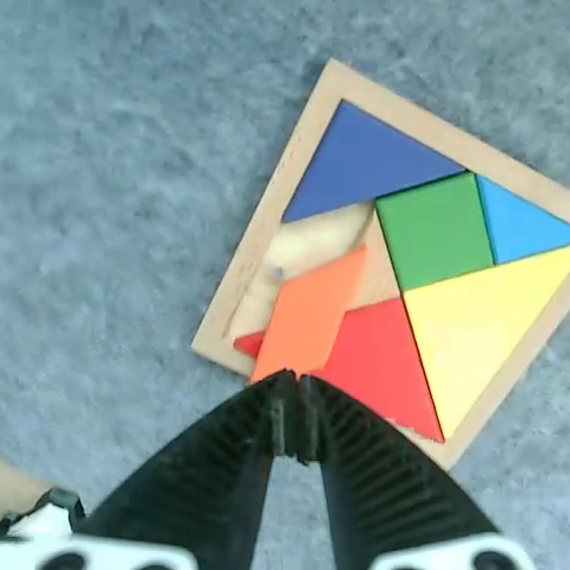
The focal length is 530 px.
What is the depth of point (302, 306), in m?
0.204
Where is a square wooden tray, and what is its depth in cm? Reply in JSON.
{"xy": [242, 284], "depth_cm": 20.2}
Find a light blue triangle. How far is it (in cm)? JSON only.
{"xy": [520, 227], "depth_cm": 19.1}
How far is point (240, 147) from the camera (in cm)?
19.2
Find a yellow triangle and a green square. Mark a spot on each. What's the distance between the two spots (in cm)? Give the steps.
Yellow triangle: at (480, 327), depth: about 20.4 cm
Green square: at (437, 229), depth: about 19.1 cm
Gap in the image plane: about 4.0 cm
Depth gap = 20.4 - 19.1 = 1.3 cm
Total distance = sqrt(gap in the image plane^2 + depth gap^2) = sqrt(4.0^2 + 1.3^2) = 4.2 cm
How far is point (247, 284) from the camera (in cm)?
20.3
